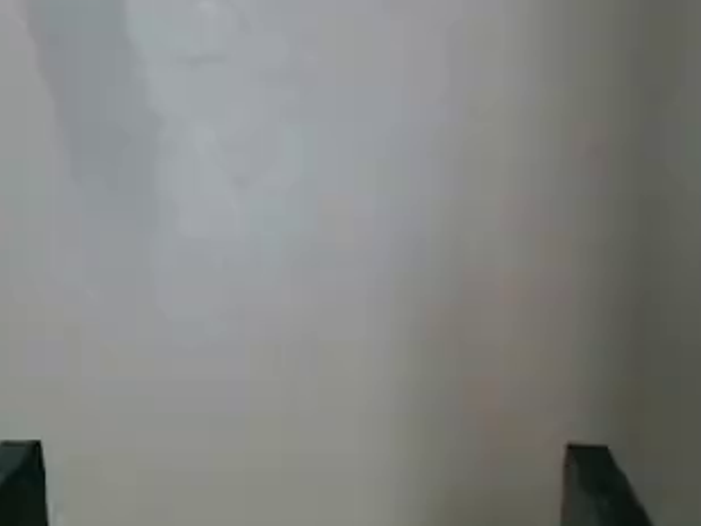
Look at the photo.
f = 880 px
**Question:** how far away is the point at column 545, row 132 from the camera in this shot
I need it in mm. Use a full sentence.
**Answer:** The point at column 545, row 132 is at a depth of 515mm.

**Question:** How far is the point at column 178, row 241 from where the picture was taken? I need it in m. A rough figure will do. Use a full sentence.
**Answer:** The point at column 178, row 241 is at a depth of 0.56m.

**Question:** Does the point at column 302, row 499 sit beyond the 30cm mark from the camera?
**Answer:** Yes.

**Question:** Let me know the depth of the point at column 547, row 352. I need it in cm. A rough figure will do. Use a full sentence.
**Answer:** From the viewpoint of this photo, the point at column 547, row 352 is 58cm away.

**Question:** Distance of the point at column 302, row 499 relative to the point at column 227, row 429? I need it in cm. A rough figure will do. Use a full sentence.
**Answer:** Measured point to point, the point at column 227, row 429 and the point at column 302, row 499 are 8cm apart.

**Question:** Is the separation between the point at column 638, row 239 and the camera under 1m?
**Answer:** Yes.

